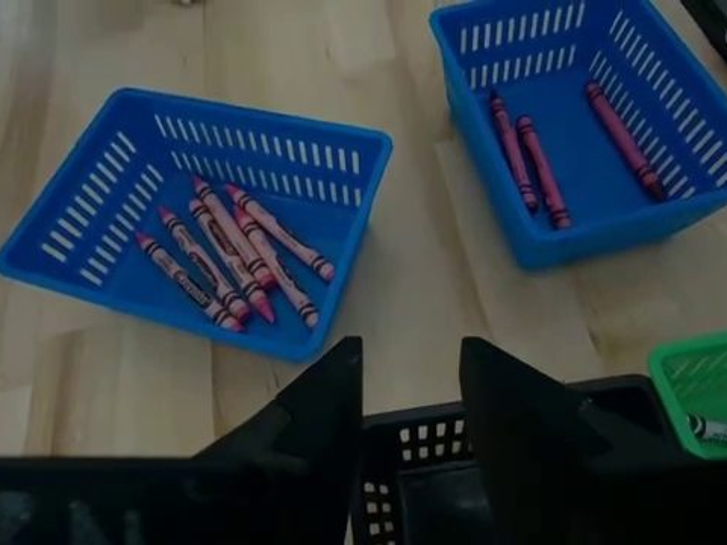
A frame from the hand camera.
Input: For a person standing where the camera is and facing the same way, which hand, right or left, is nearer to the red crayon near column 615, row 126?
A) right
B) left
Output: A
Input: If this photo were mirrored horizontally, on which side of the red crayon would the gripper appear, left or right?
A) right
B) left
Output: A
